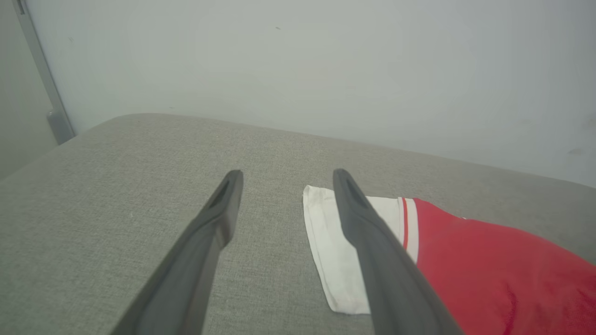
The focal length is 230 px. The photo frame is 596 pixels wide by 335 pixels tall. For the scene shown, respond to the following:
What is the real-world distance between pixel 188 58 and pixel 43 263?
0.488 metres

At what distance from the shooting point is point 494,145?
0.598 meters

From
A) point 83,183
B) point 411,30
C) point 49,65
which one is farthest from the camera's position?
point 49,65

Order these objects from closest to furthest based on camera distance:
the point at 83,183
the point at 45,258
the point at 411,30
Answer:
the point at 45,258 < the point at 83,183 < the point at 411,30

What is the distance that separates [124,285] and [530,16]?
79.4 cm

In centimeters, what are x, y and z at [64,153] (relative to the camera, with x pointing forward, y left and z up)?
(30.2, 31.9, 0.9)

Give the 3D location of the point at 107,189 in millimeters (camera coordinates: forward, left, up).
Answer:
(249, 210, -32)

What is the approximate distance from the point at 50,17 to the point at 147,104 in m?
0.283

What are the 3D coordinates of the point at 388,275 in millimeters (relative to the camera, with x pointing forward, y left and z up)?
(58, -24, -30)

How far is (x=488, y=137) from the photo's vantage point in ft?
1.930

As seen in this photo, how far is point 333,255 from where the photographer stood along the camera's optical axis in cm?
21.3

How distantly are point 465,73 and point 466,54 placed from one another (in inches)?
1.62

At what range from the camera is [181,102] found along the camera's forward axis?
23.44 inches

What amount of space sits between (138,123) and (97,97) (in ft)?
1.148

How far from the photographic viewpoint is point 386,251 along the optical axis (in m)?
0.064

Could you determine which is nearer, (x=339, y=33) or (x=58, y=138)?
(x=339, y=33)

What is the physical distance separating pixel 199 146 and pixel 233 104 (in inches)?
10.79

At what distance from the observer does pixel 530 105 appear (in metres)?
0.535

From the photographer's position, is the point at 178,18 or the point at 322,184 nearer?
the point at 322,184

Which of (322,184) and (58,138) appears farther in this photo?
(58,138)

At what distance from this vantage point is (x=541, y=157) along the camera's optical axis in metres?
0.607

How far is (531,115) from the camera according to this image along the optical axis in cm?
54.8

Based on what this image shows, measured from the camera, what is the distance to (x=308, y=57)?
20.37 inches
